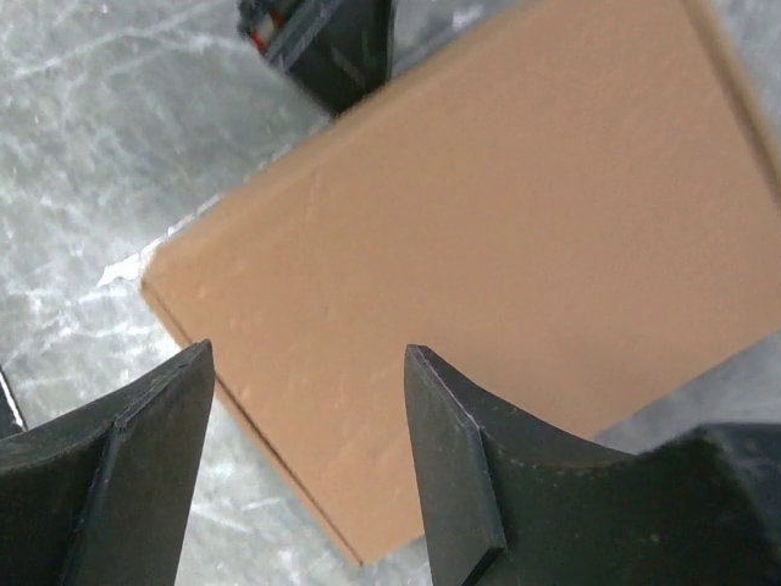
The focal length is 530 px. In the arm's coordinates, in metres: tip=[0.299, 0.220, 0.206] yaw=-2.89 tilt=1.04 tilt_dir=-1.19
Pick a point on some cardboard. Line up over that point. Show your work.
Cardboard: pixel (537, 220)
Spot straight below the gripper: (363, 363)
Gap right in the image ~ 0.077 m
Gap up in the image ~ 0.060 m
Image right, in the arm's axes = (cos(yaw), sin(yaw)) = (cos(-2.89), sin(-2.89)) = (-0.969, -0.249)
Image up, in the arm's axes = (-sin(yaw), cos(yaw)) = (0.249, -0.969)
Move = gap right * image right + gap up * image up = 0.077 * (-0.969, -0.249) + 0.060 * (0.249, -0.969) = (-0.060, -0.077) m
Goal = tip + move = (0.299, 0.220) + (-0.060, -0.077) = (0.239, 0.143) m
Distance to move = sqrt((-0.060)**2 + (-0.077)**2) = 0.098 m
Lined up before the move (within 0.02 m)? 0.098 >= 0.02, so no
